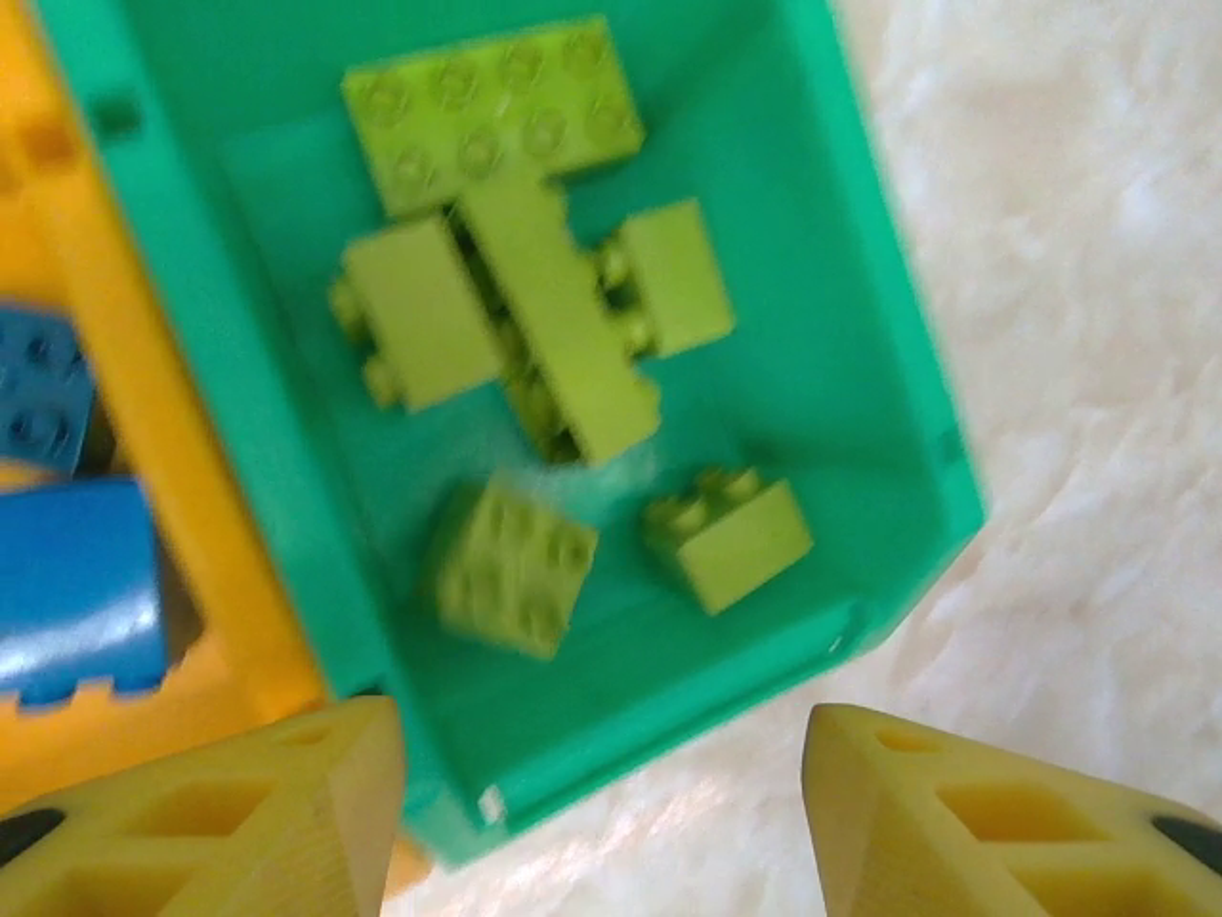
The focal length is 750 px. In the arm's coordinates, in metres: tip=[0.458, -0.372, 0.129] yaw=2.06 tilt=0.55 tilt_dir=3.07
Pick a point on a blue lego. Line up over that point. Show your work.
Blue lego: at (83, 619)
Spot straight below the gripper: (496, 622)
Gap right in the image: about -0.078 m
Gap up in the image: about 0.004 m
Image right, in the arm's axes = (cos(yaw), sin(yaw)) = (cos(2.06), sin(2.06)) = (-0.470, 0.883)
Image up, in the arm's axes = (-sin(yaw), cos(yaw)) = (-0.883, -0.470)
Move = gap right * image right + gap up * image up = -0.078 * (-0.470, 0.883) + 0.004 * (-0.883, -0.470) = (0.033, -0.071) m
Goal = tip + move = (0.458, -0.372) + (0.033, -0.071) = (0.491, -0.443) m
Distance to move = sqrt(0.033^2 + (-0.071)^2) = 0.078 m
Already lined up (within 0.02 m)? 0.078 >= 0.02, so no
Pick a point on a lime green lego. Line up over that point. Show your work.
Lime green lego: at (541, 100)
Spot straight below the gripper: (496, 622)
Gap right in the image: about 0.009 m
Gap up in the image: about 0.117 m
Image right, in the arm's axes = (cos(yaw), sin(yaw)) = (cos(2.06), sin(2.06)) = (-0.470, 0.883)
Image up, in the arm's axes = (-sin(yaw), cos(yaw)) = (-0.883, -0.470)
Move = gap right * image right + gap up * image up = 0.009 * (-0.470, 0.883) + 0.117 * (-0.883, -0.470) = (-0.108, -0.047) m
Goal = tip + move = (0.458, -0.372) + (-0.108, -0.047) = (0.350, -0.419) m
Distance to move = sqrt((-0.108)^2 + (-0.047)^2) = 0.118 m
Already lined up (within 0.02 m)? 0.118 >= 0.02, so no
